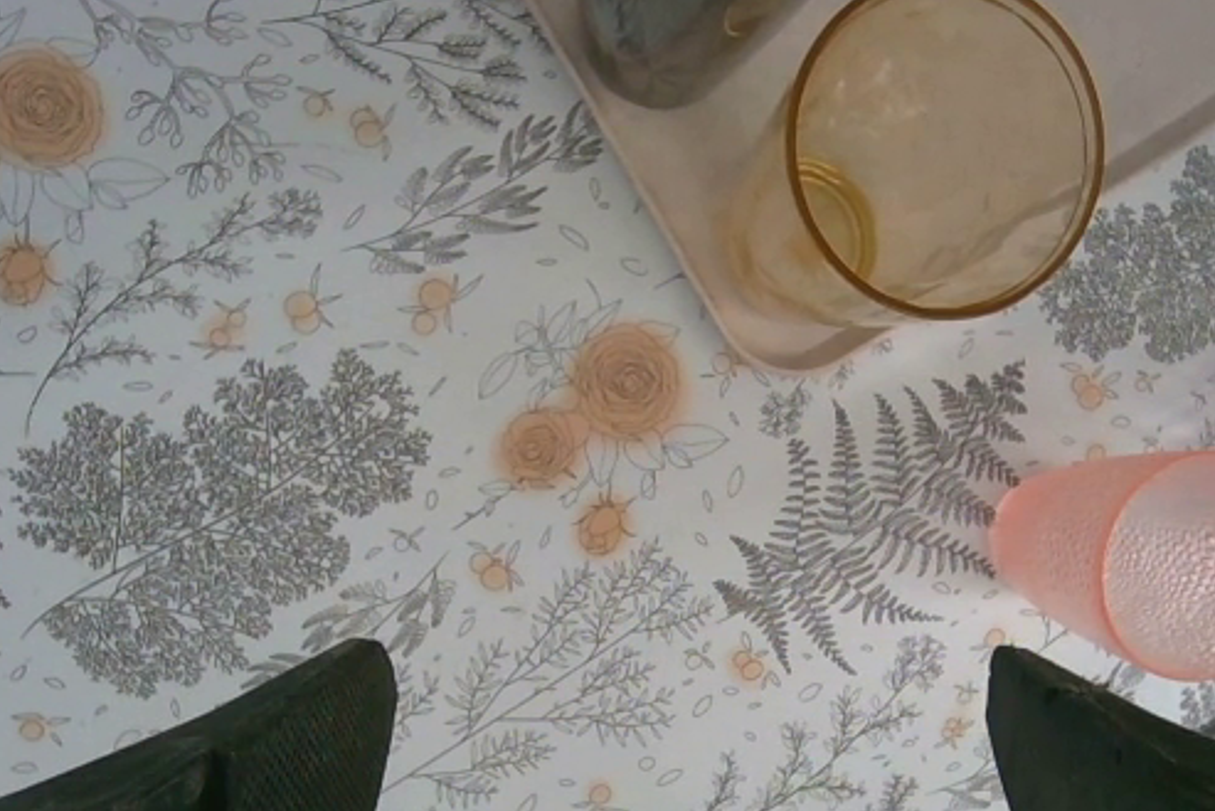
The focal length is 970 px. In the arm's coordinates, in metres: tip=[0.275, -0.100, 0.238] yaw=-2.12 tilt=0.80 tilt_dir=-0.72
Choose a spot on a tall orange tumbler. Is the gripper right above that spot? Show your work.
Tall orange tumbler: at (1166, 558)
Where the gripper would land: (594, 539)
Offset right in the picture ~ 0.183 m
Offset up in the picture ~ -0.002 m
Picture right, in the arm's axes = (cos(yaw), sin(yaw)) = (cos(-2.12), sin(-2.12)) = (-0.522, -0.853)
Picture up, in the arm's axes = (-sin(yaw), cos(yaw)) = (0.853, -0.522)
Move = offset right * picture right + offset up * picture up = 0.183 * (-0.522, -0.853) + (-0.002) * (0.853, -0.522) = (-0.097, -0.155) m
New position = tip + move = (0.275, -0.100) + (-0.097, -0.155) = (0.178, -0.255) m
Length of the move = sqrt((-0.097)**2 + (-0.155)**2) = 0.183 m
Lined up (within 0.02 m)? 0.183 >= 0.02, so no
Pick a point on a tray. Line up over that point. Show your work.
Tray: at (1189, 33)
Where the gripper would land: (594, 539)
Offset right in the picture ~ 0.245 m
Offset up in the picture ~ 0.203 m
Picture right, in the arm's axes = (cos(yaw), sin(yaw)) = (cos(-2.12), sin(-2.12)) = (-0.522, -0.853)
Picture up, in the arm's axes = (-sin(yaw), cos(yaw)) = (0.853, -0.522)
Move = offset right * picture right + offset up * picture up = 0.245 * (-0.522, -0.853) + 0.203 * (0.853, -0.522) = (0.045, -0.315) m
New position = tip + move = (0.275, -0.100) + (0.045, -0.315) = (0.320, -0.415) m
Length of the move = sqrt(0.045**2 + (-0.315)**2) = 0.318 m
Lined up to begin with (within 0.02 m)? 0.318 >= 0.02, so no
